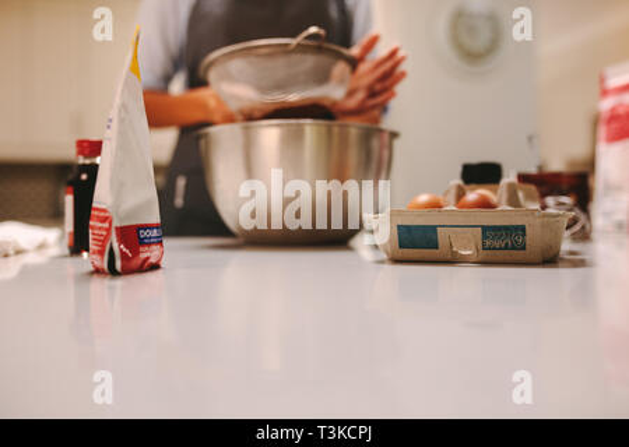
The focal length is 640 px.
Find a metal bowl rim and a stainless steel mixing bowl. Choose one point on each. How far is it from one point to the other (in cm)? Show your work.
Metal bowl rim: at (298, 125), depth ≈ 69.2 cm
Stainless steel mixing bowl: at (294, 164), depth ≈ 69.6 cm
Offset across the image ≈ 4.2 cm
Depth offset = 69.6 - 69.2 = 0.4 cm
Straight-line distance = √(offset across the image² + depth offset²) = √(4.2² + 0.4²) = 4.2 cm
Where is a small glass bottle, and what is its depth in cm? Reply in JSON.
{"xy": [81, 196], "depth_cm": 62.3}
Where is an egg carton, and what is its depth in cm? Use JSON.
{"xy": [474, 229], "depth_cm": 55.7}
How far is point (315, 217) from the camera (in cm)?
70.2
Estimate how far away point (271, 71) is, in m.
0.738
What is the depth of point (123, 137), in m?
0.503
